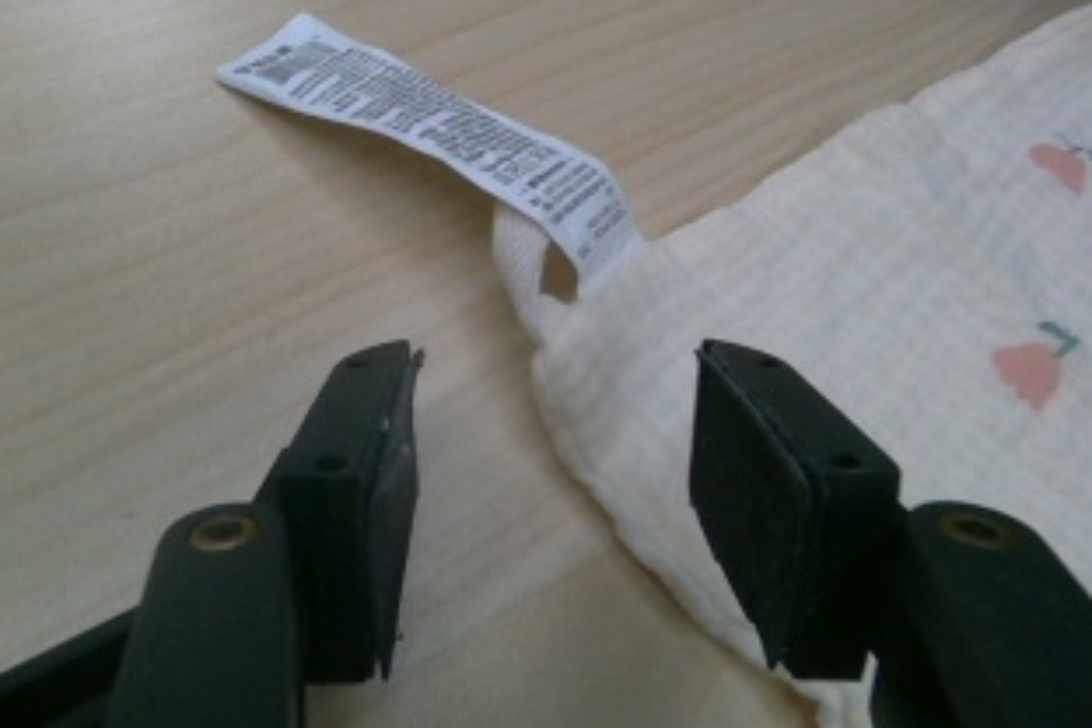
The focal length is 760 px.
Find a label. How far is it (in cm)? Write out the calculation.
Pixel: (442, 120)
Edge pixels: (265, 43), (631, 242)
Apparent span = √((631 - 265)² + (242 - 43)²) = 417 px
Real span ≈ 8.8 cm
Depth = focal length · real span / apparent span = 760 · 8.8 / 417 = 16.0 cm
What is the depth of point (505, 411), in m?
0.131
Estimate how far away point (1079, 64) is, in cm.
24.2
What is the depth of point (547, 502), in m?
0.125
